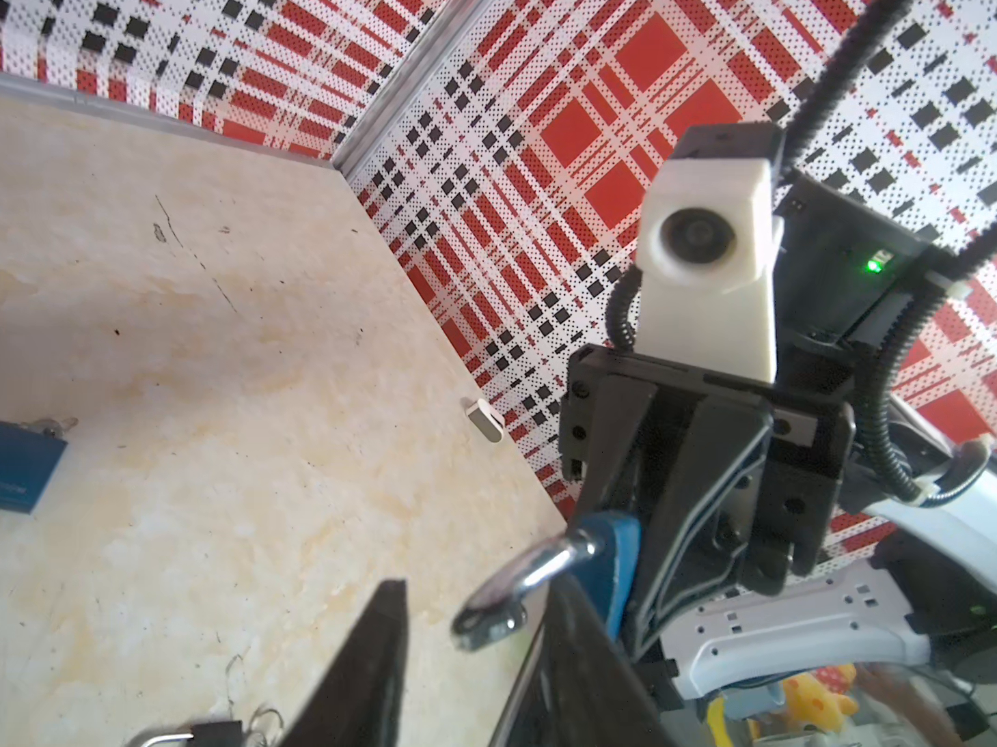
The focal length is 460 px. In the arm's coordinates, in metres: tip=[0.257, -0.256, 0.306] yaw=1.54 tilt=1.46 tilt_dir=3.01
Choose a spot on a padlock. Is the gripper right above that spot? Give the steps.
Padlock: at (8, 469)
Where the gripper would land: (472, 608)
Gap right in the image ≈ -0.122 m
Gap up in the image ≈ 0.137 m
Image right, in the arm's axes = (cos(yaw), sin(yaw)) = (cos(1.54), sin(1.54)) = (0.031, 1.000)
Image up, in the arm's axes = (-sin(yaw), cos(yaw)) = (-1.000, 0.031)
Move = gap right * image right + gap up * image up = -0.122 * (0.031, 1.000) + 0.137 * (-1.000, 0.031) = (-0.141, -0.118) m
New position = tip + move = (0.257, -0.256) + (-0.141, -0.118) = (0.116, -0.374) m
Distance to move = sqrt((-0.141)^2 + (-0.118)^2) = 0.184 m
Lined up (within 0.02 m)? 0.184 >= 0.02, so no
